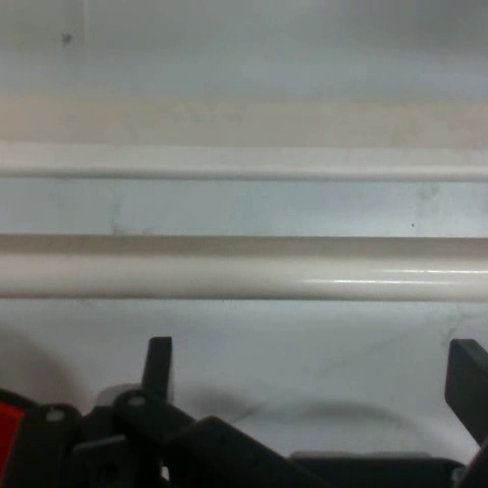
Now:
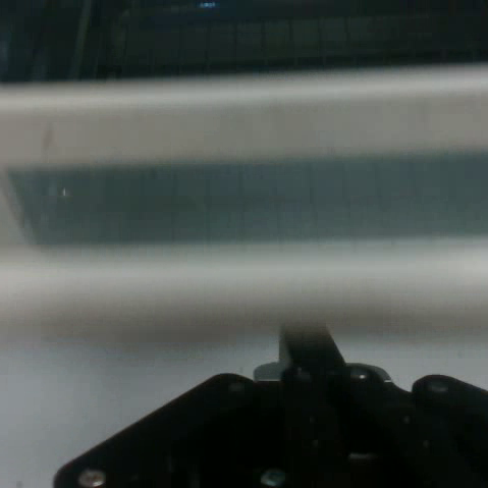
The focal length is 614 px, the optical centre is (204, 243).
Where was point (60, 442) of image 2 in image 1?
out of view
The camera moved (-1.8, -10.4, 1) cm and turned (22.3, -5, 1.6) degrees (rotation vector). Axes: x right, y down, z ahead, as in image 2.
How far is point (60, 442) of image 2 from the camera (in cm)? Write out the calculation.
In image 1: out of view, so can't triangulate
Depth by eye ≈ 38.5 cm
